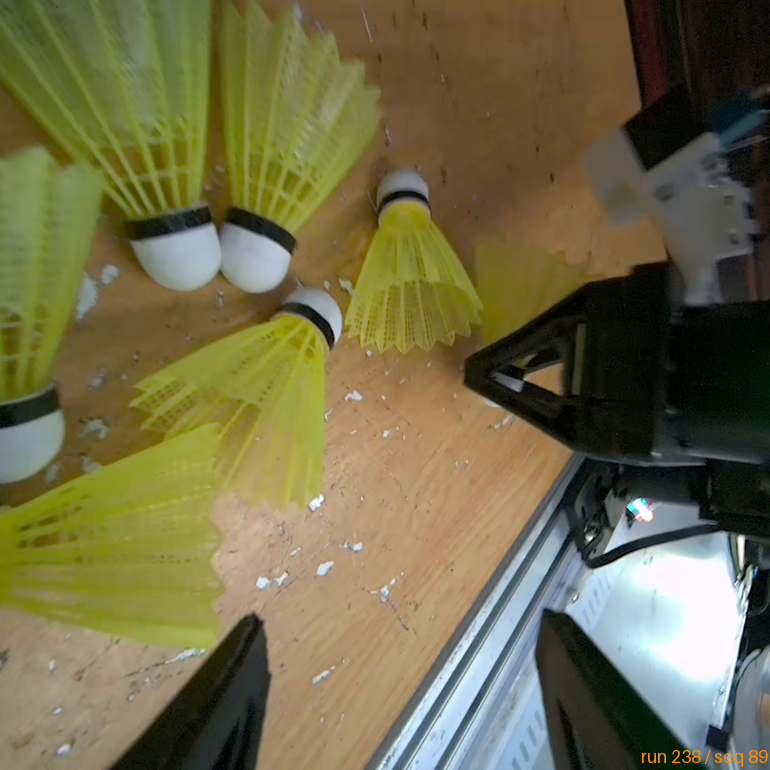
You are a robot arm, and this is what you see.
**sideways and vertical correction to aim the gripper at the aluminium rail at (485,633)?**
right: 6.2 cm, then down: 17.5 cm

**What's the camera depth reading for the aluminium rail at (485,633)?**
28.3 cm

